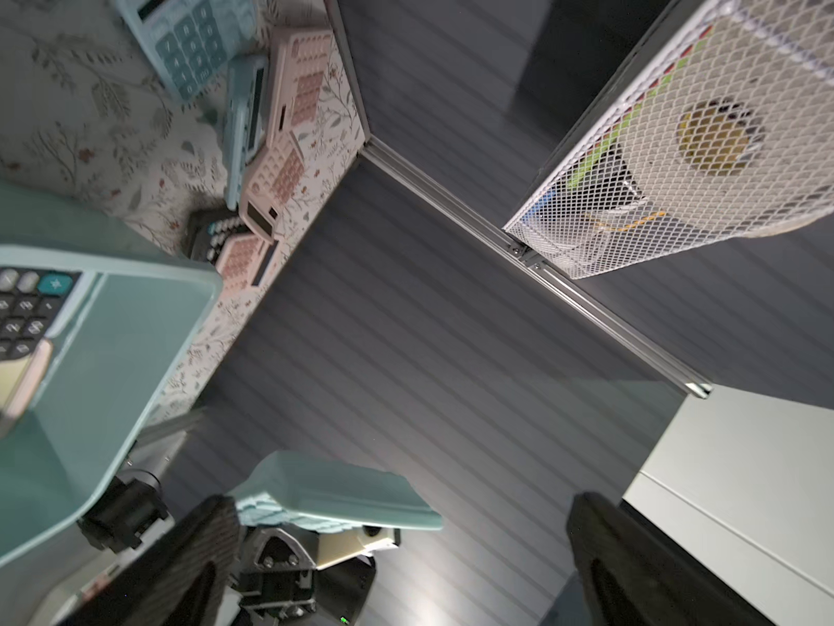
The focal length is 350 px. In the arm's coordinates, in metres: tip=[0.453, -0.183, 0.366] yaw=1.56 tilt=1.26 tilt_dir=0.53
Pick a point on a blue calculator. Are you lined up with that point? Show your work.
Blue calculator: at (188, 33)
Where the gripper would land, going straight down: left of the image
Gap right in the image ≈ 0.163 m
Gap up in the image ≈ -0.164 m
Image right, in the arm's axes = (cos(yaw), sin(yaw)) = (cos(1.56), sin(1.56)) = (0.011, 1.000)
Image up, in the arm's axes = (-sin(yaw), cos(yaw)) = (-1.000, 0.011)
Move = gap right * image right + gap up * image up = 0.163 * (0.011, 1.000) + (-0.164) * (-1.000, 0.011) = (0.166, 0.161) m
Goal = tip + move = (0.453, -0.183) + (0.166, 0.161) = (0.619, -0.022) m
Length of the move = sqrt(0.166^2 + 0.161^2) = 0.231 m
Lined up (within 0.02 m)? 0.231 >= 0.02, so no
